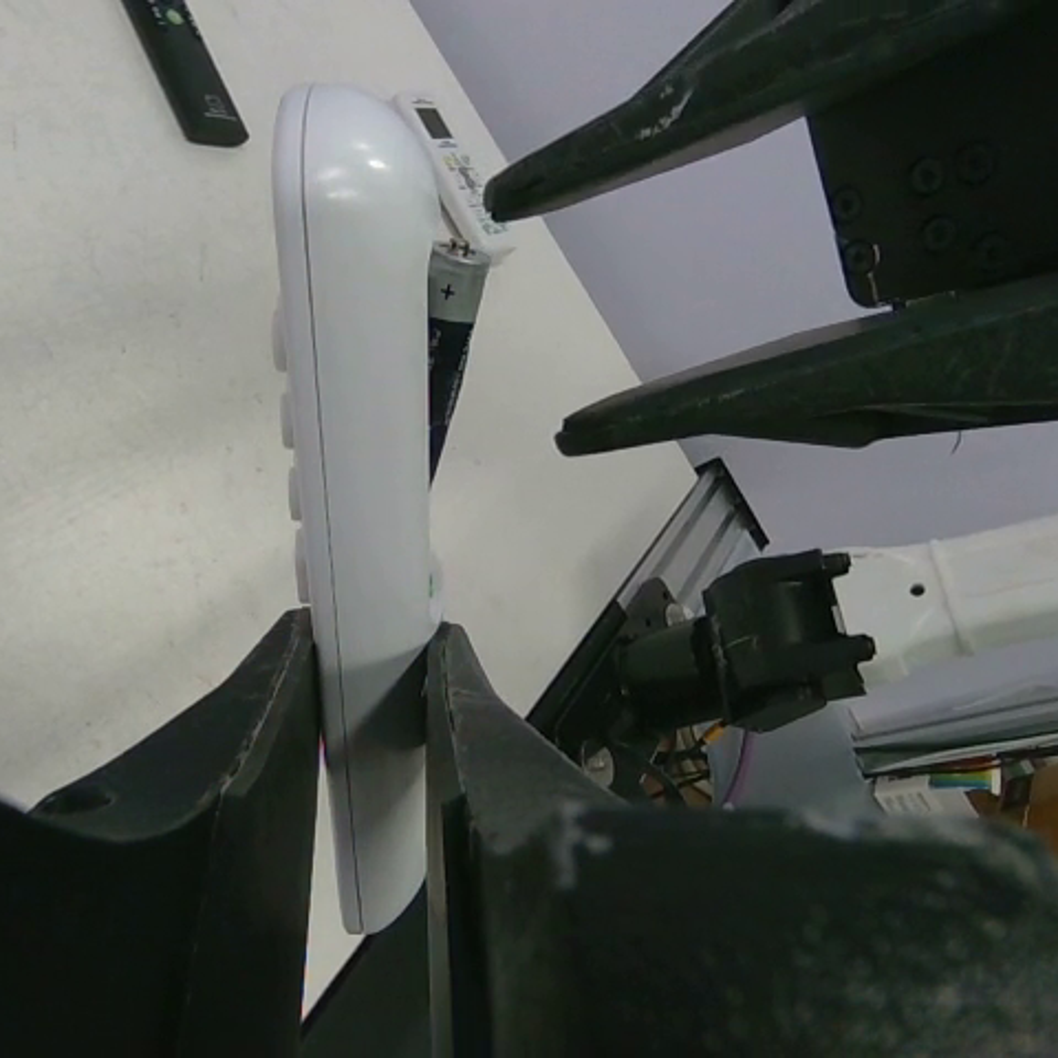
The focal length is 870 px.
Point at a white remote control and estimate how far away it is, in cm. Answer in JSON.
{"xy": [353, 186], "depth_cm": 9.5}
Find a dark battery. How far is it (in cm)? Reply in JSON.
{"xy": [457, 265], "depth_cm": 12.1}
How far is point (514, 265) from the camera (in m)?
0.661
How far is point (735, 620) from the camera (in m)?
0.477
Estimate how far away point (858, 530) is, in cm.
74.0
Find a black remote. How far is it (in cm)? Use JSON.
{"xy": [177, 76], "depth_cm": 46.0}
